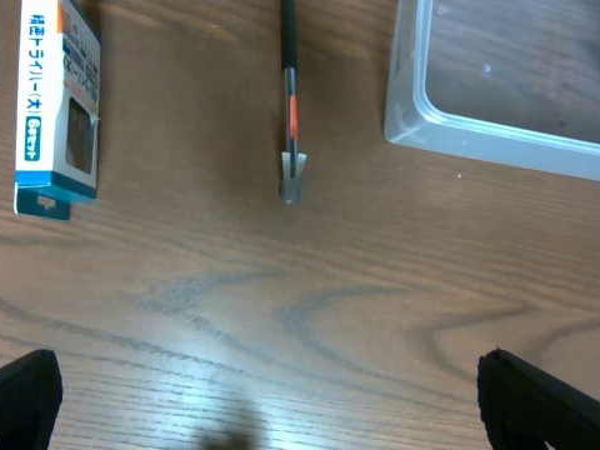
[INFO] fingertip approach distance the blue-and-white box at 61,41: 0.203 m.
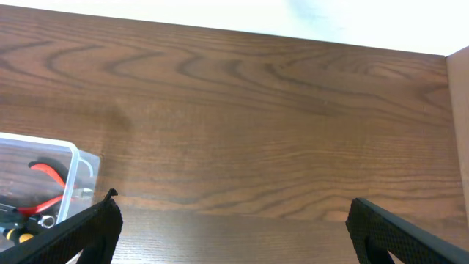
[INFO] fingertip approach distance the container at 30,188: 0.240 m.
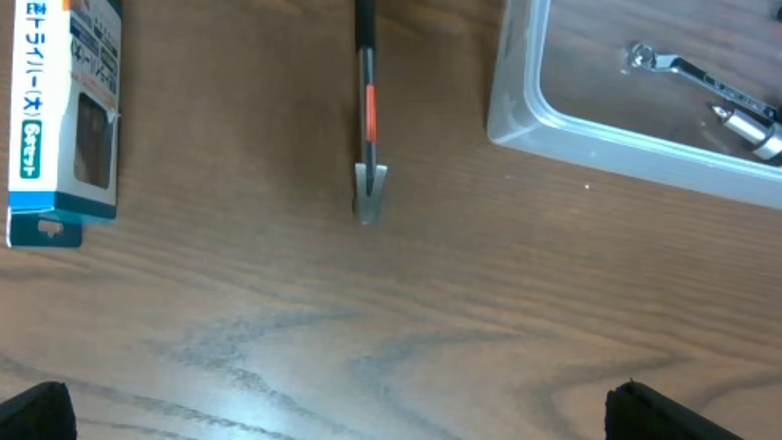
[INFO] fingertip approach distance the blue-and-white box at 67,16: 0.191 m.
